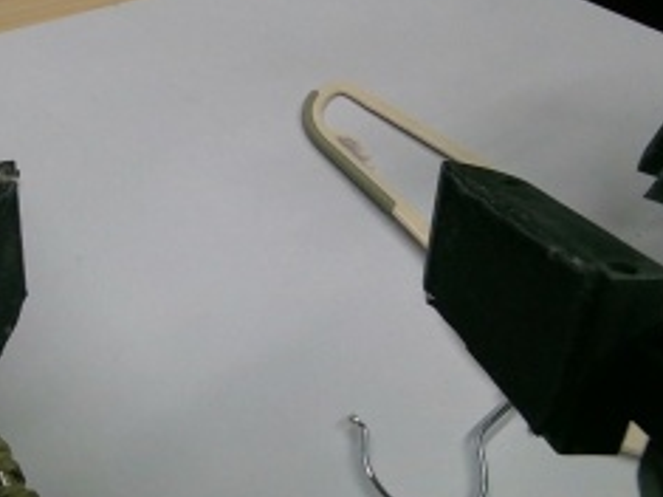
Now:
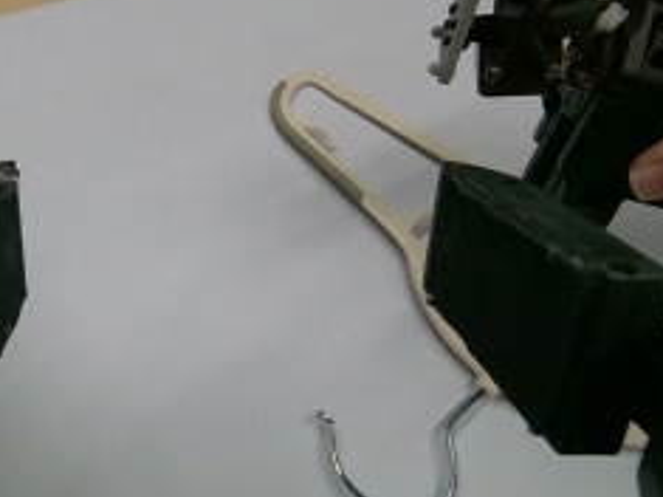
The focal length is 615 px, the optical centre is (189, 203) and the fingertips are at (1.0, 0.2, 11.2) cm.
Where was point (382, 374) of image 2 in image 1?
[412, 381]
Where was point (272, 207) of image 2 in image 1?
[301, 214]
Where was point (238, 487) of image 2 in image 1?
[270, 487]
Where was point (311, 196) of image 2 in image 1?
[342, 204]
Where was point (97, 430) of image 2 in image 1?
[130, 427]
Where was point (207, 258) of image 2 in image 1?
[237, 263]
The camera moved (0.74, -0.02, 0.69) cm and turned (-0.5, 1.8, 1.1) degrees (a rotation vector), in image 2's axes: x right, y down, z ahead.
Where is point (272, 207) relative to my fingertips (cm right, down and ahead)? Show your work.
Same point in image 1: (301, 214)
Lens distortion: small
Without the rotation = (301, 214) rotated by (0.5, -1.8, -1.1) degrees = (281, 207)
Shift in x = 281 - 272 = 9 px, too small to triangulate
Estimated depth ≈ 33.4 cm
Right of the camera = (x - centre x) · depth / focal length = (272 - 189) · 33.4 / 615 = 4.5 cm
Down from the camera = (y - centre y) · depth / focal length = (207 - 203) · 33.4 / 615 = 0.2 cm
From the fingertips = (right, down, depth) - fingertips = (4.5, 0.2, 33.4) - (1.0, 0.2, 11.2) = (3.5, 0.0, 22.2) cm
If I closed now, would that point be between the fingertips? no
